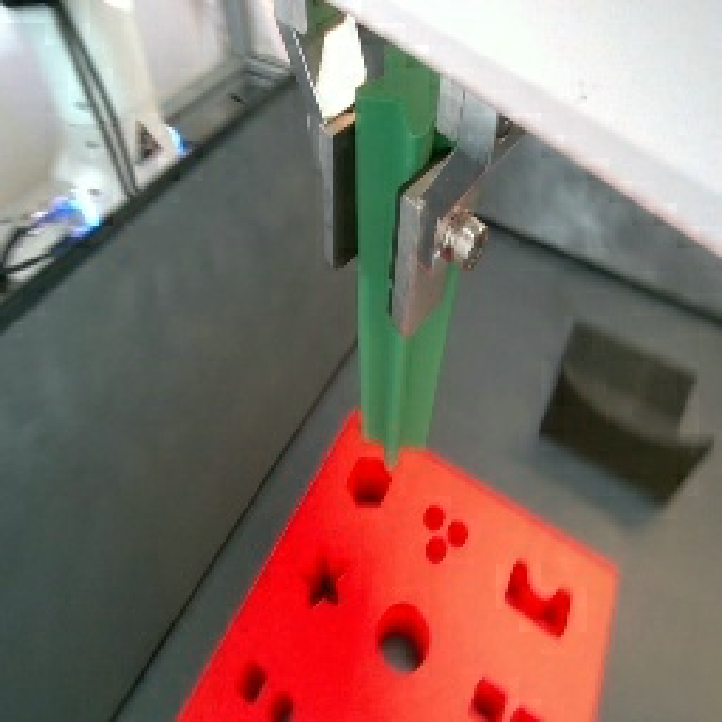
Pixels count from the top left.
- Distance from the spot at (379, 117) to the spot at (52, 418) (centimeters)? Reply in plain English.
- The real-world distance between the spot at (52, 418) and the spot at (379, 117) is approximately 31.4 cm.
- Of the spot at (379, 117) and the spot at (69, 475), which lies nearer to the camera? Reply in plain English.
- Of the two, the spot at (379, 117) and the spot at (69, 475), the one nearest the camera is the spot at (379, 117).
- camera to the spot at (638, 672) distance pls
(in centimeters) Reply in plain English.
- In this image, the depth of the spot at (638, 672) is roughly 33.6 cm.
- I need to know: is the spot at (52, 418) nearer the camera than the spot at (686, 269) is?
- yes
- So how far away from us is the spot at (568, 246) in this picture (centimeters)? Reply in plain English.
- The spot at (568, 246) lies at roughly 57.6 cm from the camera.
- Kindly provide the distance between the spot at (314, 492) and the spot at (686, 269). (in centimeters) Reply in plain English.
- Taking depth into account, the spot at (314, 492) and the spot at (686, 269) are 48.9 cm apart.
